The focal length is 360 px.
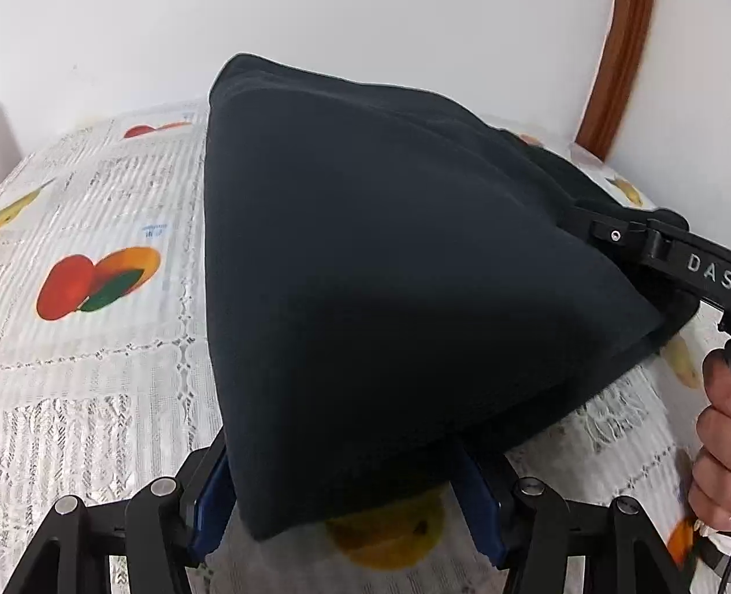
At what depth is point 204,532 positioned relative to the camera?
0.061 m

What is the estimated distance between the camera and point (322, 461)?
0.276 ft

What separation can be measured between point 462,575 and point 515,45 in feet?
2.193

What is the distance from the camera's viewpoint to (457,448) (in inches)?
3.68

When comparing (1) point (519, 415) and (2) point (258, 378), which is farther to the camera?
(1) point (519, 415)

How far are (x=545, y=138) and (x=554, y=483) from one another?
0.601 metres

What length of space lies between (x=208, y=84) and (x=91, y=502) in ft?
1.568

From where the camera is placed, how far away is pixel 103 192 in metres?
0.220

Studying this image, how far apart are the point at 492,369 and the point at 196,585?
0.116 meters

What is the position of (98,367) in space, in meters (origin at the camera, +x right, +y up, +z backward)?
(-0.117, -0.029, -0.122)

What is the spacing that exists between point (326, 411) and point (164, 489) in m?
0.046

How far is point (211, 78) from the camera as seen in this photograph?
1.231ft

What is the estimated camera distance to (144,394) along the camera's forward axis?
120 millimetres

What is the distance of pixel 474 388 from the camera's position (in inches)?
3.85

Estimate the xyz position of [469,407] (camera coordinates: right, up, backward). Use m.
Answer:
(0.030, -0.031, -0.096)

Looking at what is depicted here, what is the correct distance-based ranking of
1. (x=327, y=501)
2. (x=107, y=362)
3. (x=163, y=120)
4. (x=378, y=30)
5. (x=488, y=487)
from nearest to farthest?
1. (x=488, y=487)
2. (x=327, y=501)
3. (x=107, y=362)
4. (x=163, y=120)
5. (x=378, y=30)

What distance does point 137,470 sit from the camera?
0.098m

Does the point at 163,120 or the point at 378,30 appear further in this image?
the point at 378,30

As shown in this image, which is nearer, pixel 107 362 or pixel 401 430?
pixel 401 430

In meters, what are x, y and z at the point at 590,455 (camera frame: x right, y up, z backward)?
(0.105, -0.070, -0.128)

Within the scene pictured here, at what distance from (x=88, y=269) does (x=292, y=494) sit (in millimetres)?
178

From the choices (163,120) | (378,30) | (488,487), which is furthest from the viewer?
(378,30)

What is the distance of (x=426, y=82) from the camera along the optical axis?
0.470 m
